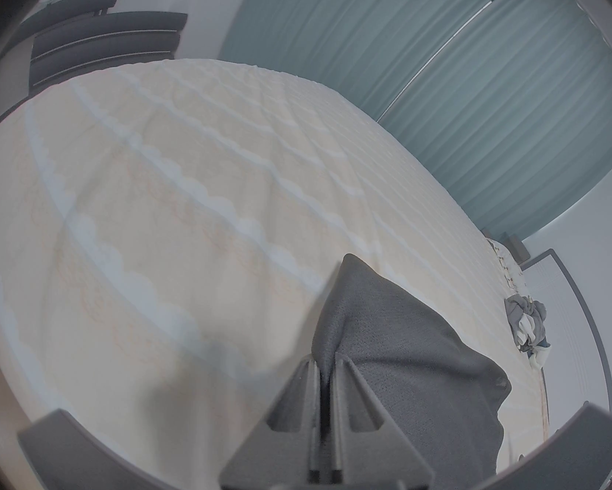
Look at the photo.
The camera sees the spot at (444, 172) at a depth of 123.8 cm.
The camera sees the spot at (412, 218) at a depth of 32.5 cm.
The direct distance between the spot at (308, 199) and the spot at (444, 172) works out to 159.8 cm.
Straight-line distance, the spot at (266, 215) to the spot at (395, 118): 154.4 cm.
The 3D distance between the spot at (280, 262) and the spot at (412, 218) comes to 29.3 cm.
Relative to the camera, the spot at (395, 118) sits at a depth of 118.8 cm.
